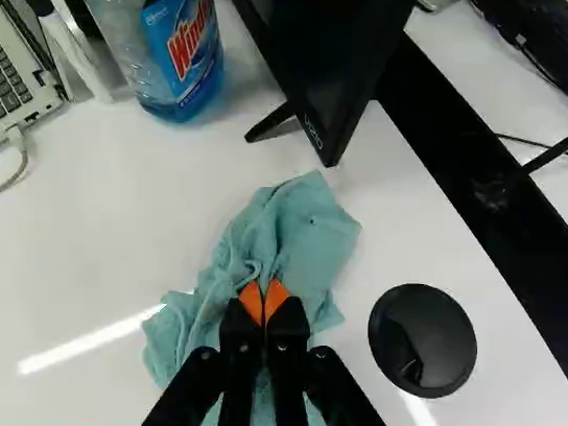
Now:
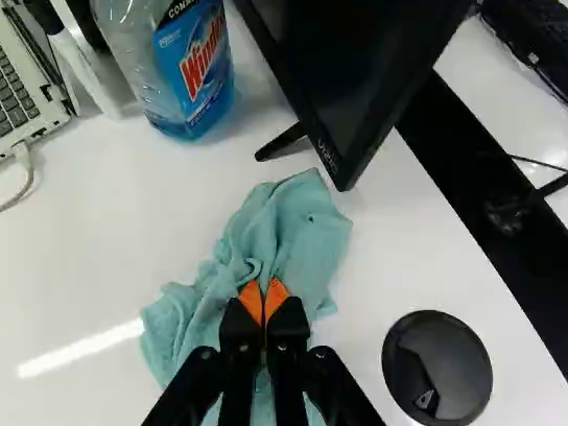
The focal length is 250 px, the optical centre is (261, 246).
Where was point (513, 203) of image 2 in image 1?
[498, 180]
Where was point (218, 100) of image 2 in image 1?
[208, 81]
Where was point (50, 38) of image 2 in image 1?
[41, 19]
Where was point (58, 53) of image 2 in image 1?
[49, 34]
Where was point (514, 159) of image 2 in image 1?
[500, 138]
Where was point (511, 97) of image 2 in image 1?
[498, 78]
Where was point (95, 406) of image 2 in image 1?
[90, 378]
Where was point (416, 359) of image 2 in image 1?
[400, 329]
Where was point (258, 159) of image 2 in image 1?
[248, 140]
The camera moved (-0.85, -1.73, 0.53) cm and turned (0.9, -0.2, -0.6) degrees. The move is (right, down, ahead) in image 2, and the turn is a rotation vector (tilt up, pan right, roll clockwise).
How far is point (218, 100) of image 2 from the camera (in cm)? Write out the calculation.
Match in image 1: (208, 81)
Lens distortion: small
Without the rotation = (208, 81) rotated by (-0.9, 0.2, 0.6) degrees = (211, 86)
Parallax in y = 86 - 100 = -14 px
Pixels from centre = 86 - 246 = -160 px
Depth = (focal length * move down - pixels from centre * move ahead) / parallax = (250 * (-1.73) - (-160) * 0.53) / (-14) = (-432.5 - (-84.8)) / (-14) = -347.7 / (-14) = 24.8 cm
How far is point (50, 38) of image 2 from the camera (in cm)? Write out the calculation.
Match in image 1: (41, 19)
Lens distortion: too large to triangulate
Depth ~ 19.7 cm
